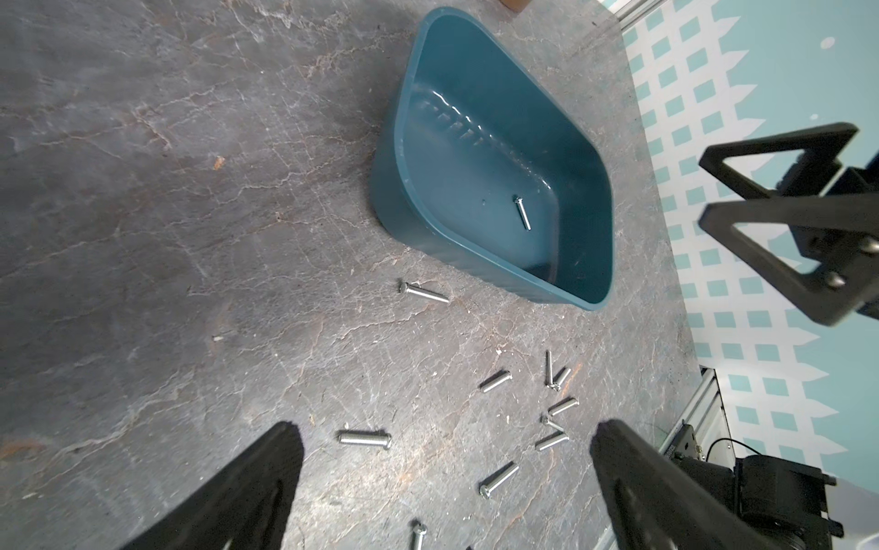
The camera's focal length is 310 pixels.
Input: Horizontally speaking, is the screw near (x=486, y=487) right of the tool tip? Yes or no?
Output: Yes.
Input: Give the horizontal offset in the image from the fingertips to the dark teal storage box near (x=480, y=142).
Output: Right 3.7 cm.
Input: What advance is still needed to bring the fingertips level with the screw near (x=486, y=487)?
Output: 7.6 cm.
Input: How far is it, along the gripper's heading, from the fingertips to the dark teal storage box near (x=480, y=142)?
Output: 25.4 cm.
